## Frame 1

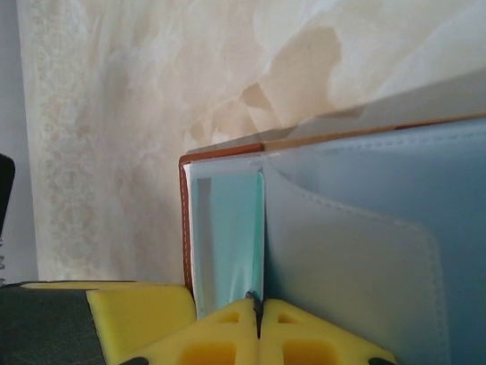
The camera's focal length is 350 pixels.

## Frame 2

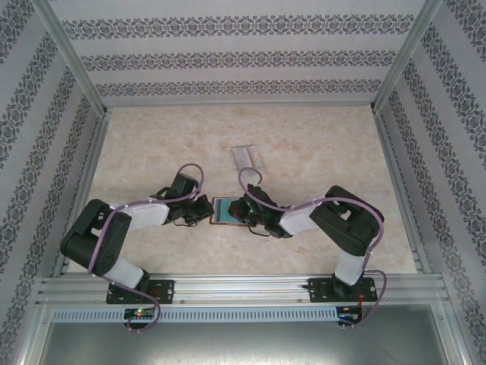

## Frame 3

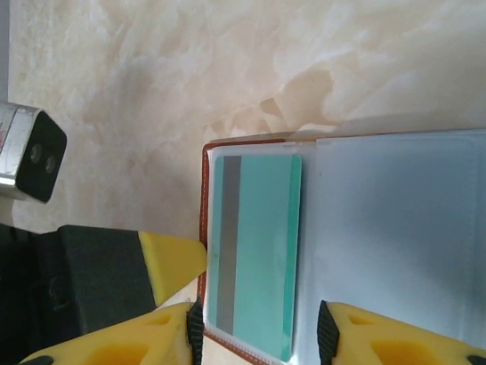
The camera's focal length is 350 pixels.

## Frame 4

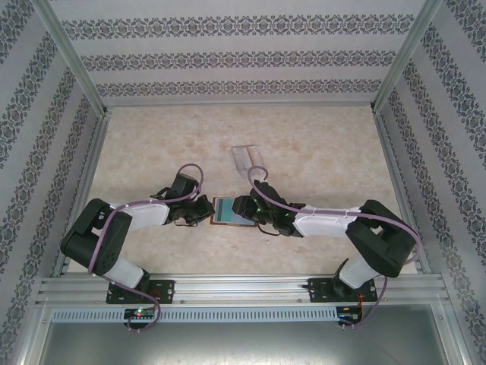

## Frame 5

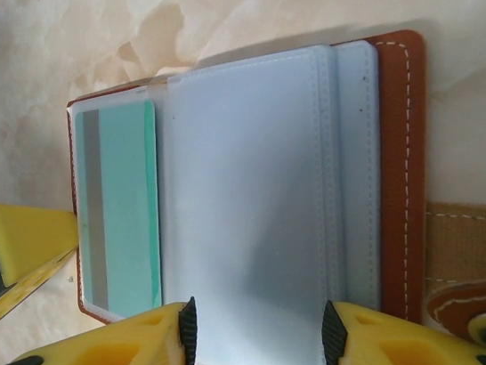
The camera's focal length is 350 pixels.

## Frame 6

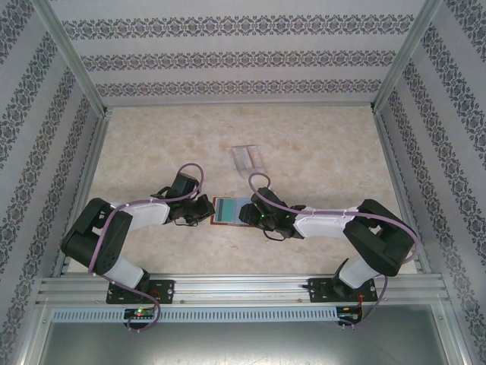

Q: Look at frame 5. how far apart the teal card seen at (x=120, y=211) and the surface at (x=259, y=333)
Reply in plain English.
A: The surface at (x=259, y=333) lies at a distance from the teal card seen at (x=120, y=211) of about 7.4 centimetres.
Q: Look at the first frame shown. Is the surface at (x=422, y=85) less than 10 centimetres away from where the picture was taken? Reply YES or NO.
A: YES
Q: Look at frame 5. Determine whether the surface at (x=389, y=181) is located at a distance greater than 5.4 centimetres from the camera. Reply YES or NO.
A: YES
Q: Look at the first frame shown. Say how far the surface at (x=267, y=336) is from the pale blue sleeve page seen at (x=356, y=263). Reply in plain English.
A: The distance separating the surface at (x=267, y=336) and the pale blue sleeve page seen at (x=356, y=263) is roughly 2.4 centimetres.
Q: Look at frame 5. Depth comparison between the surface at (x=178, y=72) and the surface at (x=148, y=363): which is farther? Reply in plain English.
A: Of the surface at (x=178, y=72) and the surface at (x=148, y=363), the one with the larger depth is the surface at (x=178, y=72).
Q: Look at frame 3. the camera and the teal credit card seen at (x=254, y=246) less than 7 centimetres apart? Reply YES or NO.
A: NO
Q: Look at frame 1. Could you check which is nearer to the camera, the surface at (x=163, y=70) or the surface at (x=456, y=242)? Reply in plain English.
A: Of the two, the surface at (x=163, y=70) and the surface at (x=456, y=242), the one nearest the camera is the surface at (x=456, y=242).
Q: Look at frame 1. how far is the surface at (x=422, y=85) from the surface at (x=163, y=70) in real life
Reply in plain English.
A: distance from the surface at (x=163, y=70) to the surface at (x=422, y=85) is roughly 12.1 centimetres
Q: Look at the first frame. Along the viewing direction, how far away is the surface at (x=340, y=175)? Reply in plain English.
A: From where the picture was taken, the surface at (x=340, y=175) is about 7.9 centimetres away.
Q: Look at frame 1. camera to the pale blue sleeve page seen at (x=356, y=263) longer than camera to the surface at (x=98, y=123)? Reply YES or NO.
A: NO
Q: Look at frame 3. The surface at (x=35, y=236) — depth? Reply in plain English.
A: The depth of the surface at (x=35, y=236) is 16.1 centimetres.
